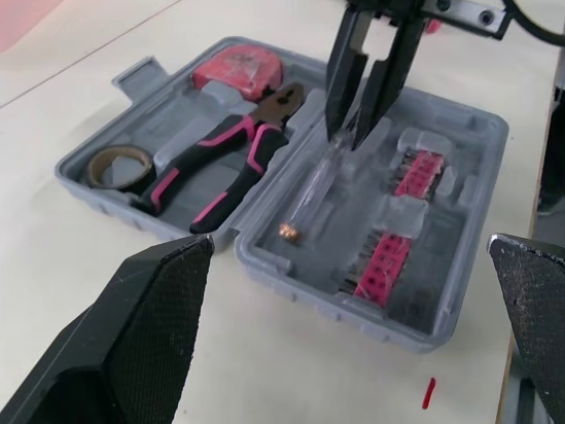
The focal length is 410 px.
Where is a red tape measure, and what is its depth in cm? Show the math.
Location: (231, 71)
Opposite edges: (206, 61), (281, 80)
Apparent size = sqrt((281 - 206)^2 + (80 - 61)^2) = 77 px
Actual size: about 6.2 cm
Depth = focal length * actual size / apparent size = 410 * 6.2 / 77 = 33.0 cm
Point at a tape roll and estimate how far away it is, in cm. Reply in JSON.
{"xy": [122, 167], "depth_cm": 25.4}
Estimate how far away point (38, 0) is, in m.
0.388
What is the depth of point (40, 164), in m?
0.265
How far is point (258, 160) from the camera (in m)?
0.259
